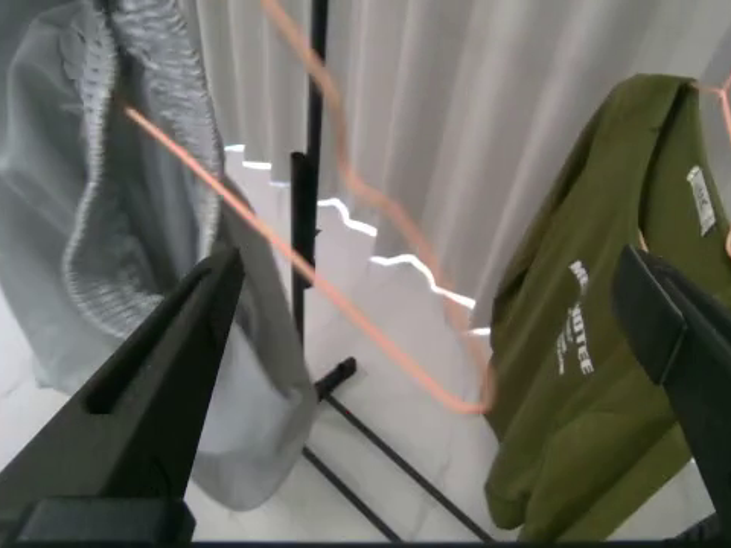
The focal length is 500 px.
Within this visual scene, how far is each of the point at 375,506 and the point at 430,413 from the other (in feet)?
0.926

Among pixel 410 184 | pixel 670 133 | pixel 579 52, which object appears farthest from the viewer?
pixel 410 184

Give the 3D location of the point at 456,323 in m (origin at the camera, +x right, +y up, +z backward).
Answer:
(0.284, -0.153, -1.533)

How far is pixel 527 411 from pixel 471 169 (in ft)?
2.666

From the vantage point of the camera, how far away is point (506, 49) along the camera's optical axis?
1.094 meters

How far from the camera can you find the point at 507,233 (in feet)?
4.282

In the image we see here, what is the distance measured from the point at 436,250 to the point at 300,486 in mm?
804

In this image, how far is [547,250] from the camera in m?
0.655

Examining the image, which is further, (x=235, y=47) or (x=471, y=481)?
(x=235, y=47)

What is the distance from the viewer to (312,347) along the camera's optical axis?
141.3cm

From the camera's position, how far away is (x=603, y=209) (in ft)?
1.709

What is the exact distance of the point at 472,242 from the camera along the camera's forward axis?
1.443 meters

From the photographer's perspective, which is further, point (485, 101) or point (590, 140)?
point (485, 101)

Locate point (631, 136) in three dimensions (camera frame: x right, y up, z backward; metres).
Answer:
(0.270, 0.140, -0.484)

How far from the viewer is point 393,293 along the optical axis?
5.266ft

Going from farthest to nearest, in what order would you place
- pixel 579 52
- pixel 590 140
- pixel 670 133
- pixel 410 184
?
pixel 410 184, pixel 579 52, pixel 590 140, pixel 670 133

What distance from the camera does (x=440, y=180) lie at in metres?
1.440

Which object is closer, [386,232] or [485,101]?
[485,101]

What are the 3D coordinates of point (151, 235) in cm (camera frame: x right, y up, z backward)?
(-15.2, 2.8, -35.8)

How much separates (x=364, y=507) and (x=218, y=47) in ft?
5.080

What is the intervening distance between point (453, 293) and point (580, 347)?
1.058 metres

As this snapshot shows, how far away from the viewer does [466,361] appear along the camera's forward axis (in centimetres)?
143.9

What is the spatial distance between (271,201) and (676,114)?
5.176 feet
